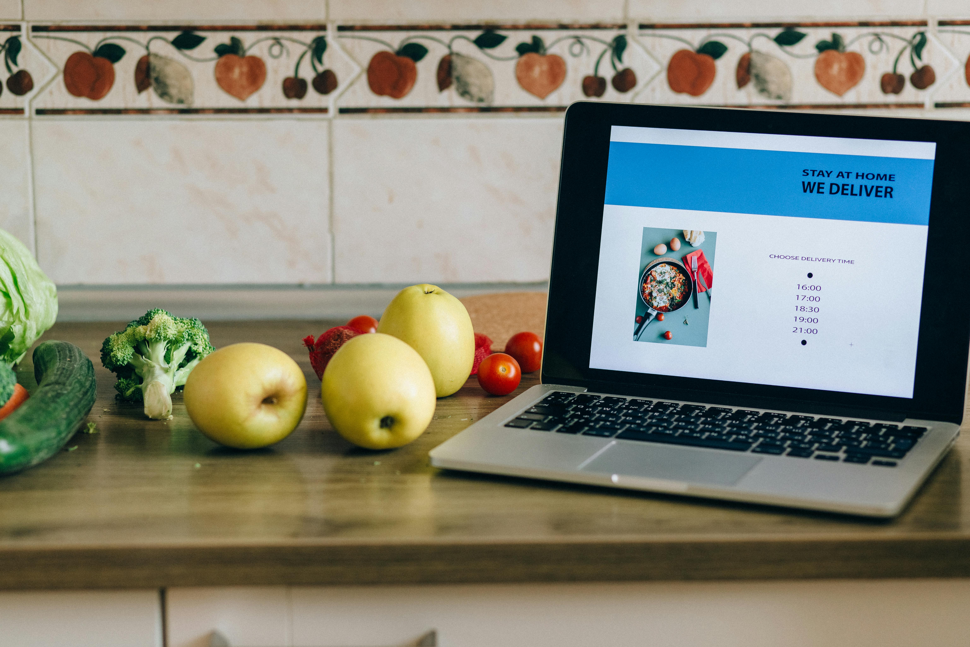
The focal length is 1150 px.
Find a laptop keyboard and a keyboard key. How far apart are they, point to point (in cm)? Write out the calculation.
Laptop keyboard: pixel (721, 429), depth ≈ 74.0 cm
Keyboard key: pixel (685, 441), depth ≈ 71.7 cm
Gap in the image plane ≈ 2.8 cm
Depth gap = 74.0 − 71.7 = 2.3 cm
Total distance = √(gap in the image plane² + depth gap²) = √(2.8² + 2.3²) = 3.6 cm
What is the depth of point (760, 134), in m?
0.820
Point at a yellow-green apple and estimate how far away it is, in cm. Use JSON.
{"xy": [246, 396], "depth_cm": 71.5}
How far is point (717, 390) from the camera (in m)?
0.815
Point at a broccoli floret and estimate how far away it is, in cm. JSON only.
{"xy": [154, 358], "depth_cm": 83.7}
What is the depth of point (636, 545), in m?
0.614
